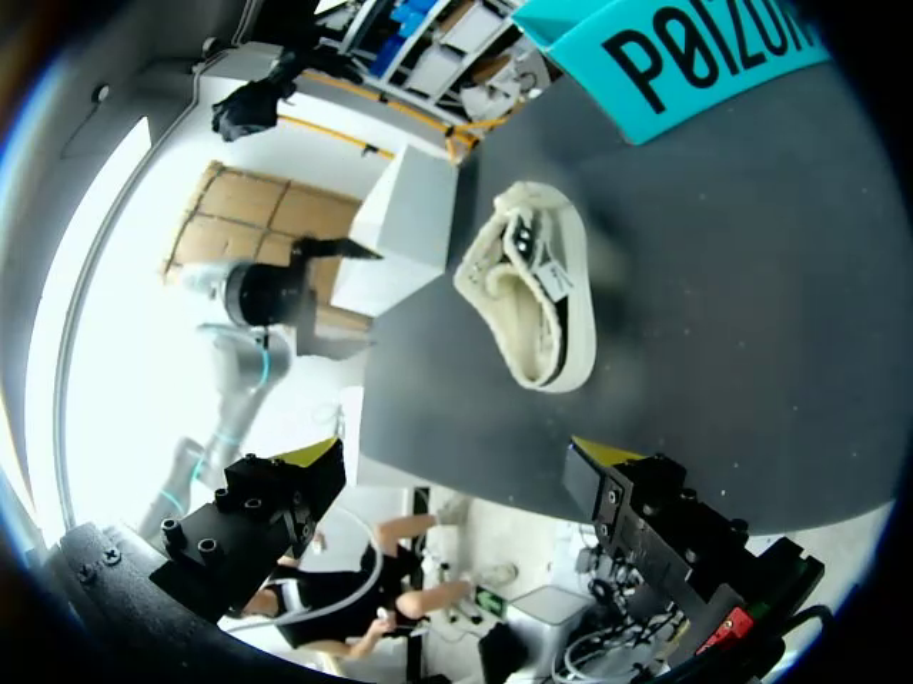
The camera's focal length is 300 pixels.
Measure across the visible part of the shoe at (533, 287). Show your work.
Physical span: about 12.8 cm
Edges: (462, 295), (589, 282)
Span in the image = sqrt((589 - 462)^2 + (295 - 282)^2) = 128 px
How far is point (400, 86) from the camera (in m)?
1.697
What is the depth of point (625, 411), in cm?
22.4
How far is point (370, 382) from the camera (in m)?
0.780
